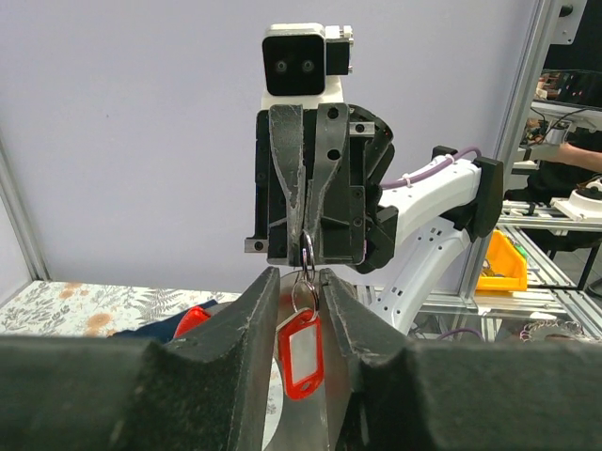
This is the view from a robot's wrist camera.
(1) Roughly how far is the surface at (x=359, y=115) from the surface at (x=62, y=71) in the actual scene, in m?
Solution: Straight line: 0.663 m.
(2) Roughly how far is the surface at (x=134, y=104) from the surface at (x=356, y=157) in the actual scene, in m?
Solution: Straight line: 0.620 m.
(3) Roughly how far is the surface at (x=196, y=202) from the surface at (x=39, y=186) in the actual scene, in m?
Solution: Straight line: 0.353 m.
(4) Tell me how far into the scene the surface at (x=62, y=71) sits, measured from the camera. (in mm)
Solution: Looks like 690 mm.
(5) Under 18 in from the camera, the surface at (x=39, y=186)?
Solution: nope
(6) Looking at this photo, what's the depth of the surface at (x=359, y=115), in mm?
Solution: It's 318 mm away.
